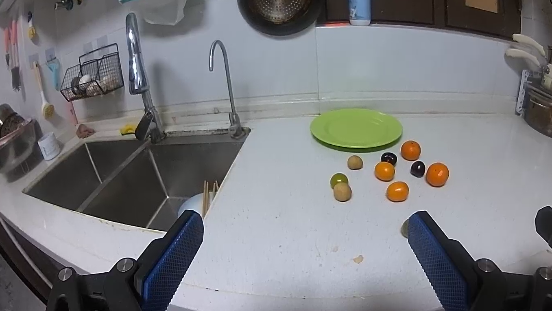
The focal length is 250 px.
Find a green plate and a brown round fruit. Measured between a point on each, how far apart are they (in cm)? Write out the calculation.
Green plate: at (345, 128), depth ≈ 60.5 cm
Brown round fruit: at (343, 192), depth ≈ 36.9 cm
Offset in the image plane ≈ 11.6 cm
Depth offset = 60.5 − 36.9 = 23.6 cm
Distance = √(offset in the image plane² + depth offset²) = √(11.6² + 23.6²) = 26.3 cm
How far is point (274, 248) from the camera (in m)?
0.299
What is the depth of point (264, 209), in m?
0.370
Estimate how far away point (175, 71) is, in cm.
67.1
